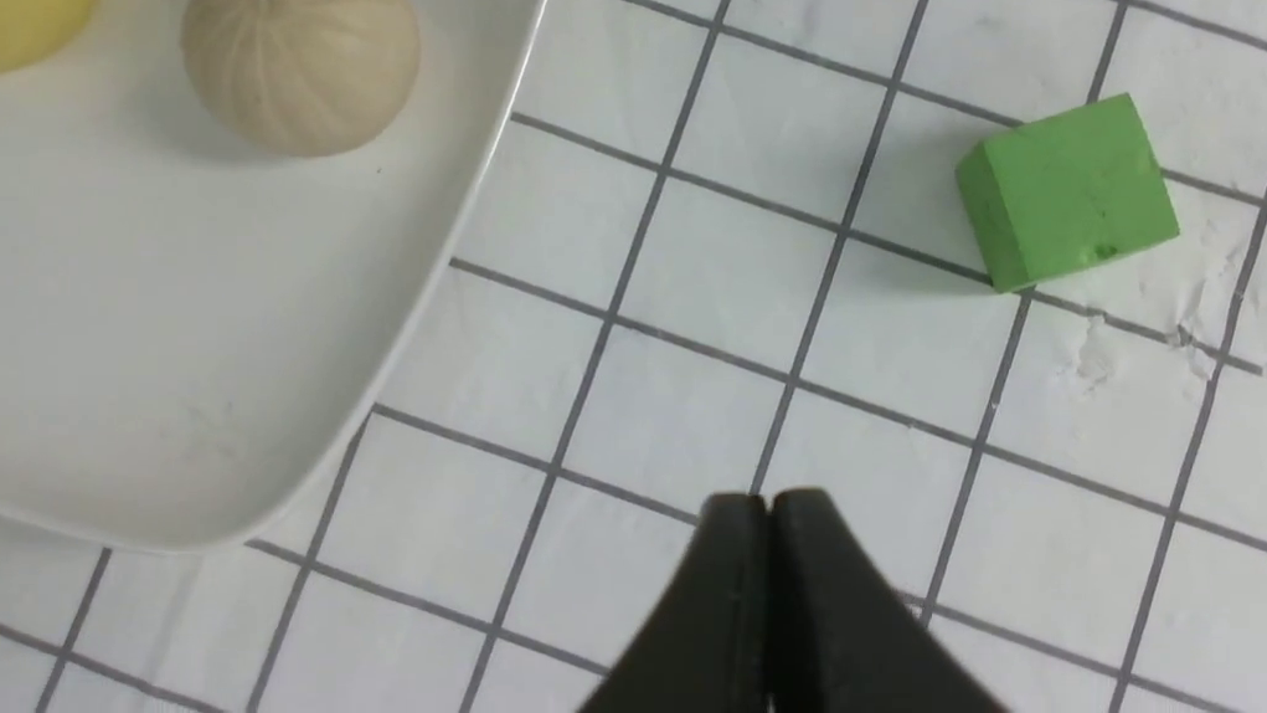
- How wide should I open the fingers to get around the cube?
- I'd estimate 46 mm.
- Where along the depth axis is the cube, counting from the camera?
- Approximately 253 mm.
